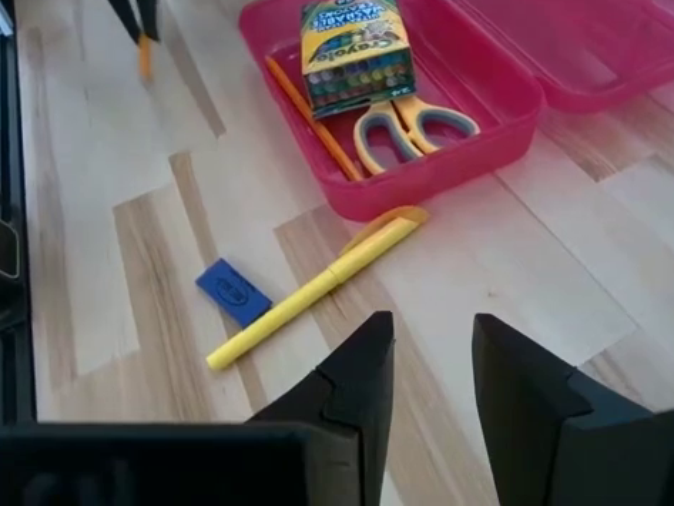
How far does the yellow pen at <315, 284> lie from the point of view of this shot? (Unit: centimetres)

24.0 centimetres

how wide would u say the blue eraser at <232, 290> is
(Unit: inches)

0.7 inches

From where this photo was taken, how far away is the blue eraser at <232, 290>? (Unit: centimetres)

24.6 centimetres

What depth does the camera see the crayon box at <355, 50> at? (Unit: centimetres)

29.5 centimetres

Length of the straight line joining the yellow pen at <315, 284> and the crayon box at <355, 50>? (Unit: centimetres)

15.6 centimetres

